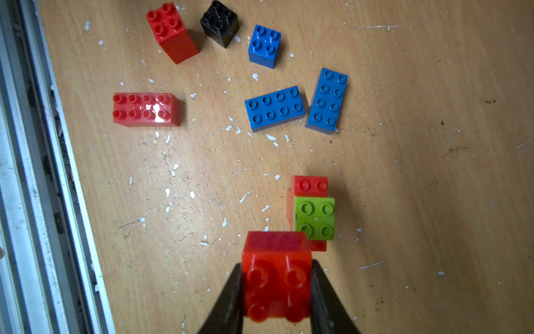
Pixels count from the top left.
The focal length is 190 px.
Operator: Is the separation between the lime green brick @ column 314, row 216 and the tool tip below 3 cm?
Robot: no
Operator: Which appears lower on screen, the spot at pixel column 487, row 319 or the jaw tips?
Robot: the spot at pixel column 487, row 319
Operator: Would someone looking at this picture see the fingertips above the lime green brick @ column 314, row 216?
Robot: no
